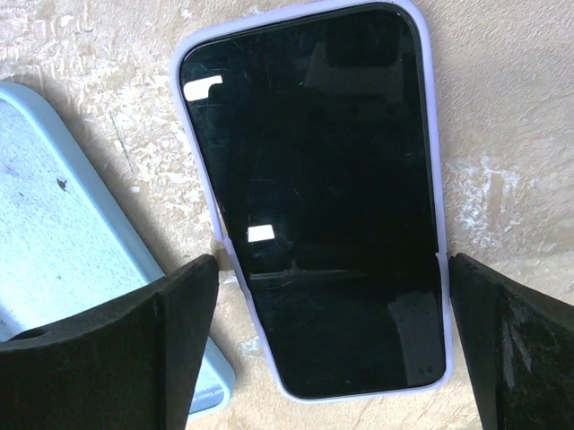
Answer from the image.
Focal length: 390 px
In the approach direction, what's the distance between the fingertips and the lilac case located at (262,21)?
27 mm
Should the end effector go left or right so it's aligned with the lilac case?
left
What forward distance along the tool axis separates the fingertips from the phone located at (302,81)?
20 mm
